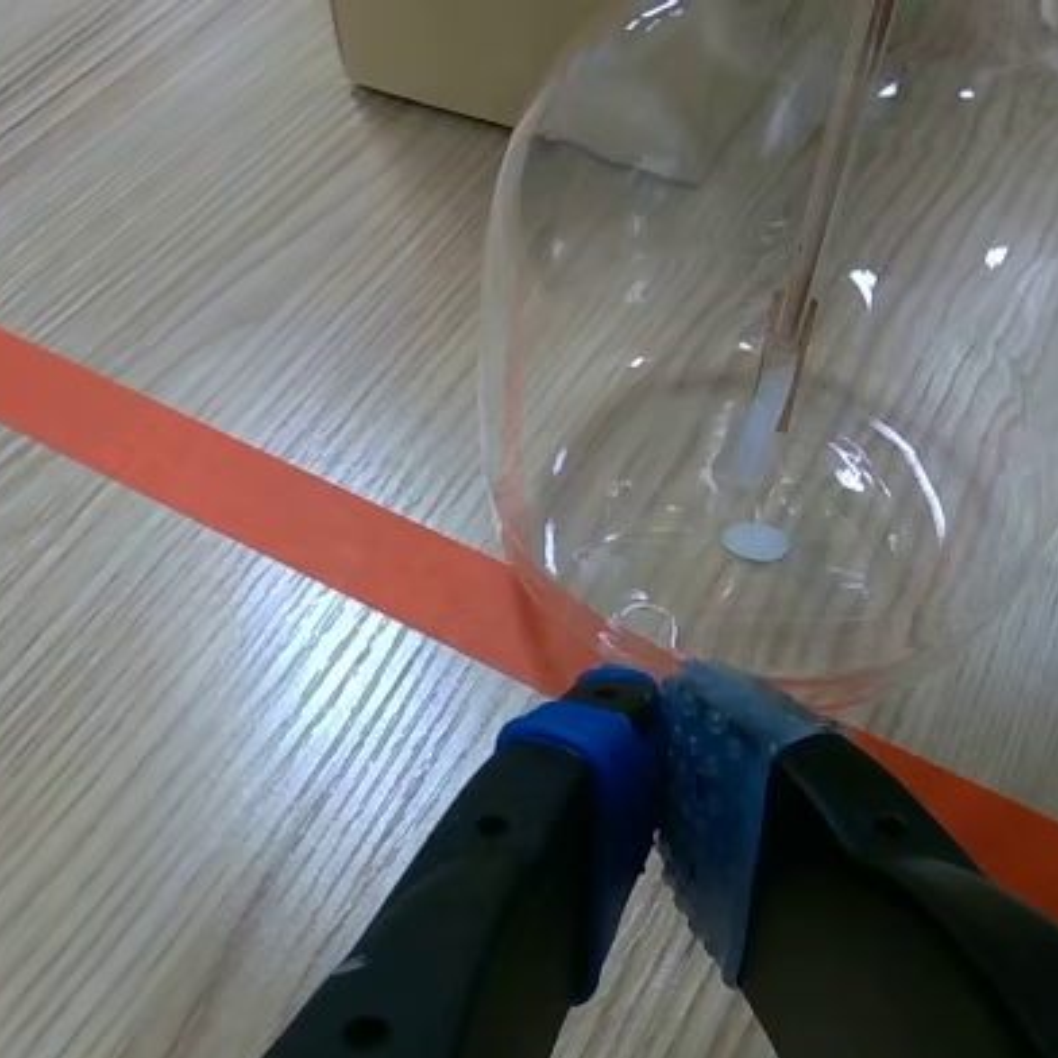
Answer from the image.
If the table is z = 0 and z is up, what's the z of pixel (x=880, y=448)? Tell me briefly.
Its height is 0.0 cm.
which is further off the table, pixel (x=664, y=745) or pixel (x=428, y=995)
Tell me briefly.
Pixel (x=428, y=995) is higher.
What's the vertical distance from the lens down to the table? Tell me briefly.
It's 16.2 cm up.
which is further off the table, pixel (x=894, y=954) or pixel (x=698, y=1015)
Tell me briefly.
Pixel (x=894, y=954) is higher.
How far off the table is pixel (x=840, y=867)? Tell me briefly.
It's 7.6 cm up.
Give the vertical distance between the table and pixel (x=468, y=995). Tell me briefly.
It's 8.9 cm up.
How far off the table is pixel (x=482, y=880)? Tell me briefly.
It's 8.0 cm up.
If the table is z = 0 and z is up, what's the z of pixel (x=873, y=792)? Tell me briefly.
Its height is 7.3 cm.
